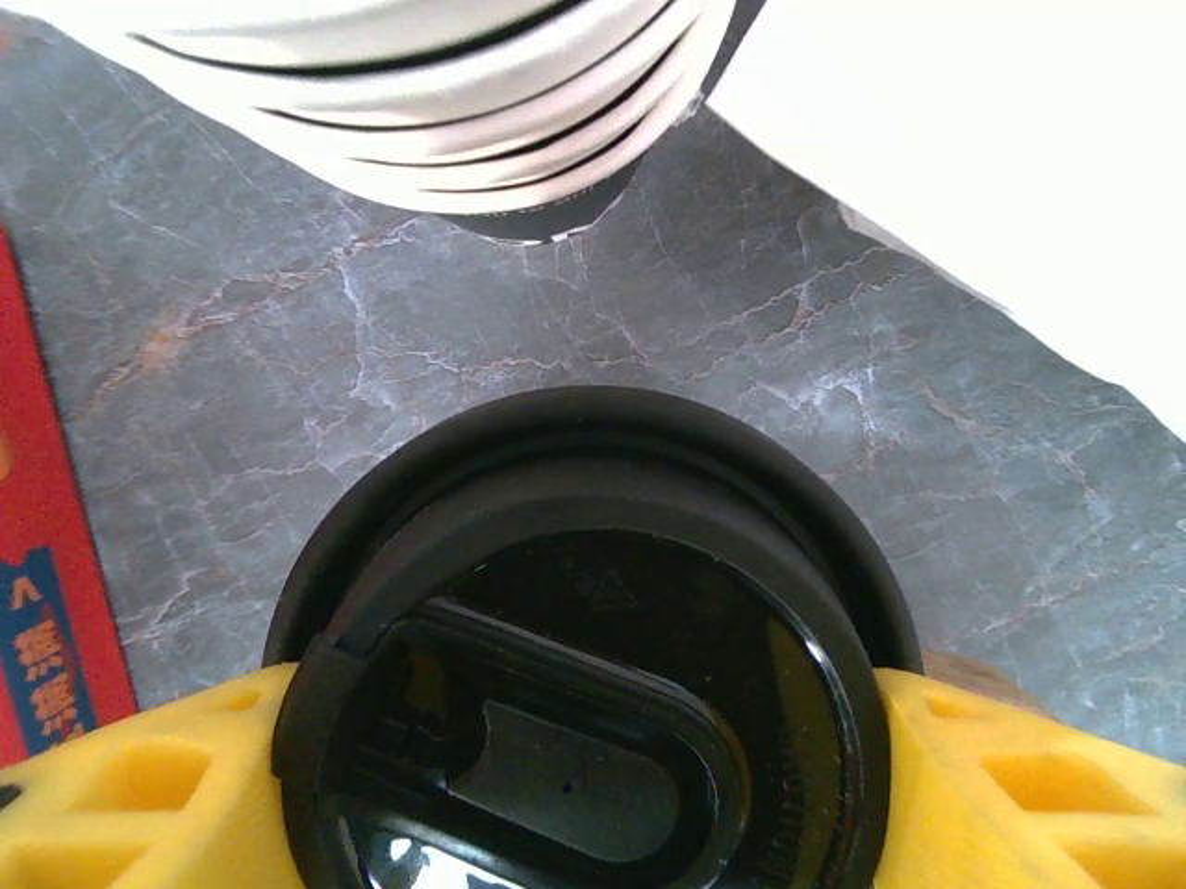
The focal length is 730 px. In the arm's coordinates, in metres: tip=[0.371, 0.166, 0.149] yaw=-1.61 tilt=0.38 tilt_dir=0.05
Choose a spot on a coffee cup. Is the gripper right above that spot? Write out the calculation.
Coffee cup: at (593, 632)
Spot straight below the gripper: (603, 710)
Gap right in the picture ~ -0.001 m
Gap up in the picture ~ 0.015 m
Picture right, in the arm's axes = (cos(yaw), sin(yaw)) = (cos(-1.61), sin(-1.61)) = (-0.039, -0.999)
Picture up, in the arm's axes = (-sin(yaw), cos(yaw)) = (0.999, -0.039)
Move = gap right * picture right + gap up * picture up = -0.001 * (-0.039, -0.999) + 0.015 * (0.999, -0.039) = (0.015, 0.000) m
Goal = tip + move = (0.371, 0.166) + (0.015, 0.000) = (0.386, 0.166) m
Distance to move = sqrt(0.015**2 + 0.000**2) = 0.015 m
Lined up (within 0.02 m)? 0.015 < 0.02, so yes
